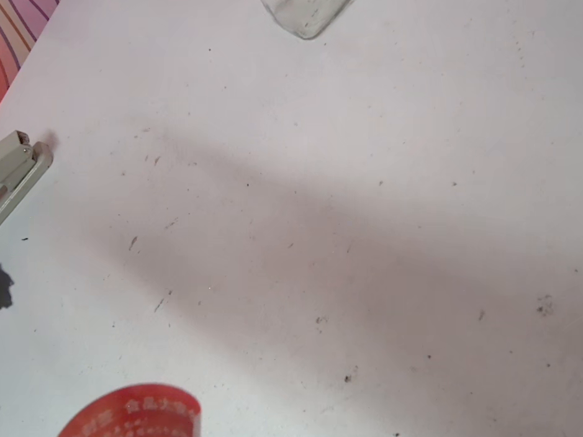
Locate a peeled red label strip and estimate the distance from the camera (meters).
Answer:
(110, 426), 0.103 meters

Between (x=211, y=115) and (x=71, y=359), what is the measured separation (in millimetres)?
199

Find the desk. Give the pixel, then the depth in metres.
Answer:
(380,264), 0.223 metres

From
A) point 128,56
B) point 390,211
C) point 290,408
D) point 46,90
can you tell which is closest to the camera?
point 290,408

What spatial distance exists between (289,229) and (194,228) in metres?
0.073

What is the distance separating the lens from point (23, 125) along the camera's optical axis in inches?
17.20

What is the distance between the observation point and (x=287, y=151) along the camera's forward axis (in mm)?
276

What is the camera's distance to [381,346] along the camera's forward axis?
207mm

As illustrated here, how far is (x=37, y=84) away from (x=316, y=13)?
0.337 metres

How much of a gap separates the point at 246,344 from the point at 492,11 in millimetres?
222

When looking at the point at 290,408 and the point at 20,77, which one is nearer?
the point at 290,408

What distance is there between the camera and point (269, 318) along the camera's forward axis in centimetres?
23.6

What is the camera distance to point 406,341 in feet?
0.668

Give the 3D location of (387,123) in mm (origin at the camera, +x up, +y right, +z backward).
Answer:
(51, 53, -254)

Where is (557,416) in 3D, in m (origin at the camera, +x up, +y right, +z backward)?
(-0.073, 0.103, -0.171)

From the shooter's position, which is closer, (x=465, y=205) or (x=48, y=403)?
(x=465, y=205)

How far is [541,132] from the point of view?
8.55 inches

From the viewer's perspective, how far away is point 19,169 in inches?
14.80

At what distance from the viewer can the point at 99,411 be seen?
103mm
